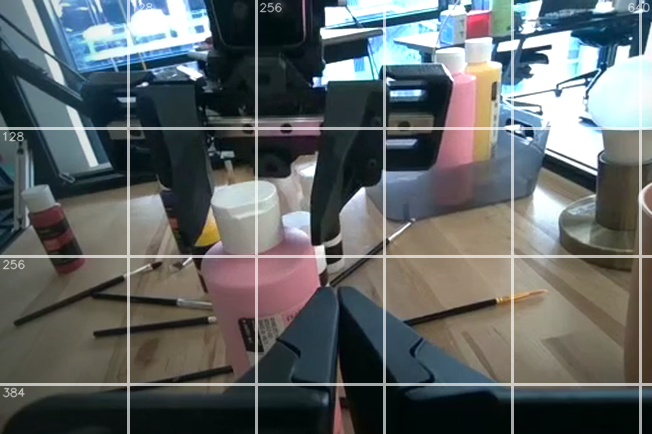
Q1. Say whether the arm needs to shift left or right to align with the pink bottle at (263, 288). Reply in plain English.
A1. It's left for the pink bottle at (263, 288).

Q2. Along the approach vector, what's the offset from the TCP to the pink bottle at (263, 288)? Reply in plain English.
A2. Something like 4.9 cm.

